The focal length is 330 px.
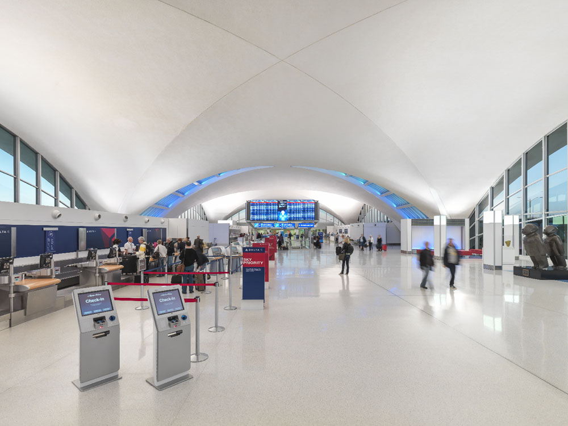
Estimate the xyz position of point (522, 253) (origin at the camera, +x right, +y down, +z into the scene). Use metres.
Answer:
(13.98, 2.38, 19.35)

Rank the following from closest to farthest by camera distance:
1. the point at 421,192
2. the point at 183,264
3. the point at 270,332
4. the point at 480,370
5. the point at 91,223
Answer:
1. the point at 480,370
2. the point at 270,332
3. the point at 183,264
4. the point at 91,223
5. the point at 421,192

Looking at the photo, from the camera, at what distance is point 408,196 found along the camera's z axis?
26.2m

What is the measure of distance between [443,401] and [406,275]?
10.8 meters

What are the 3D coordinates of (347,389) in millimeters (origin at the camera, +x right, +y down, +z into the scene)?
(723, 1993, 3740)

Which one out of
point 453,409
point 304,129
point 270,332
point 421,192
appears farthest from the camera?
point 421,192

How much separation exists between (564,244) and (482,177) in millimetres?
6919

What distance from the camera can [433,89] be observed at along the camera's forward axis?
45.2 ft

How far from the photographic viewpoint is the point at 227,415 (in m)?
3.22

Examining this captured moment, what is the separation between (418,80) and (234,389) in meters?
13.4

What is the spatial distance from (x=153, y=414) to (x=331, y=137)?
706 inches

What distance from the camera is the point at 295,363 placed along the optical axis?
4495 millimetres

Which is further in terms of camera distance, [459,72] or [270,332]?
[459,72]

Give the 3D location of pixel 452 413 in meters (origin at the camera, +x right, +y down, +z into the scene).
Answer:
(1.66, 1.97, 3.24)

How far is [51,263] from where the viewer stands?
8270 millimetres

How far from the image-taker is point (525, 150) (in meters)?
18.3

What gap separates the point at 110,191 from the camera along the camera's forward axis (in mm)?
20817

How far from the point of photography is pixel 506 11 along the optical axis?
9804mm

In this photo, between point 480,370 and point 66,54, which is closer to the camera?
point 480,370

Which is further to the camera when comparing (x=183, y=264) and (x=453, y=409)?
(x=183, y=264)

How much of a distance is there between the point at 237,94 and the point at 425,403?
14.2m

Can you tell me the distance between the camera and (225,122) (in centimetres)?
1774

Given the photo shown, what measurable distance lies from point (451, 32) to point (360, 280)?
29.0ft
